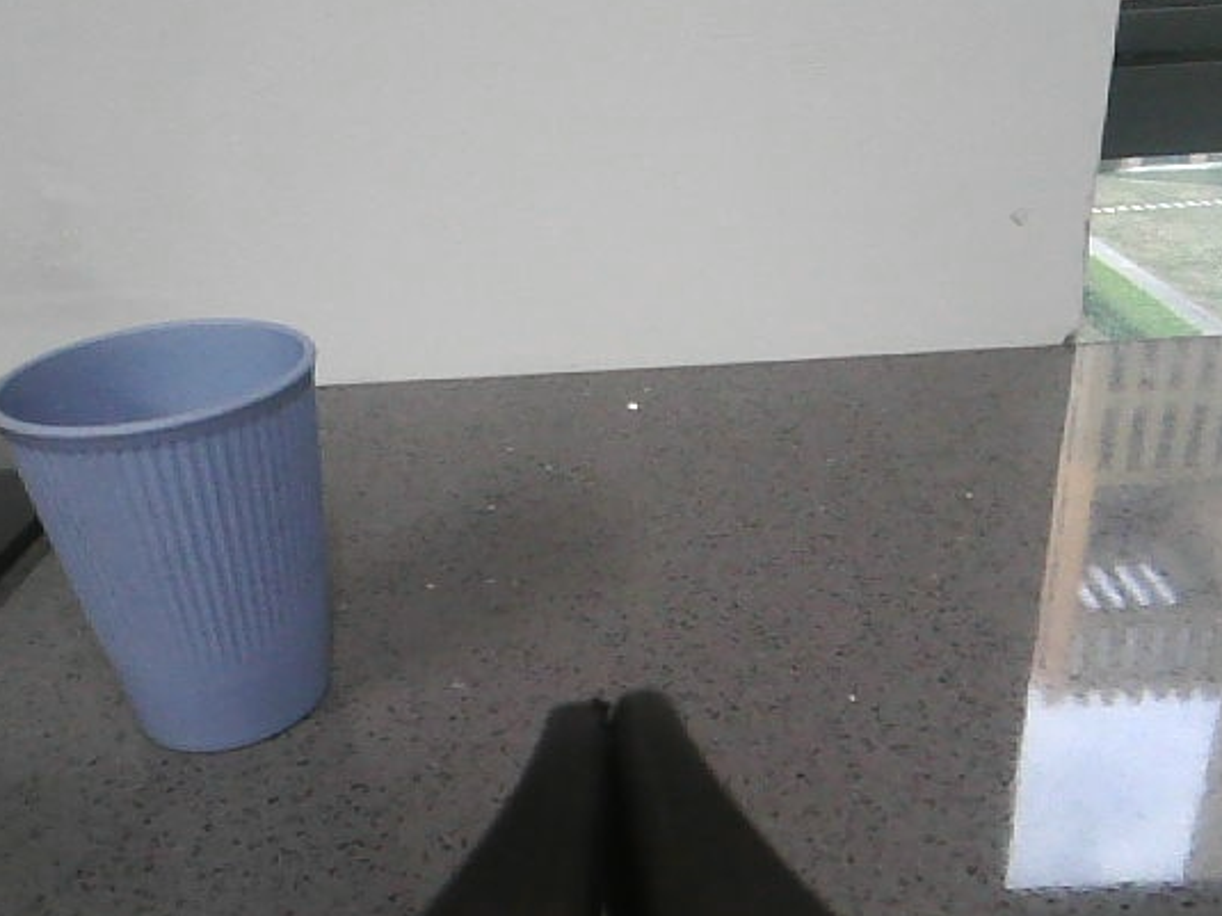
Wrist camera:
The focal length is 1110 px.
Longest visible extent of the cup near (163,442)?

4.8 inches

camera to the cup near (163,442) distance pls

10.4 inches

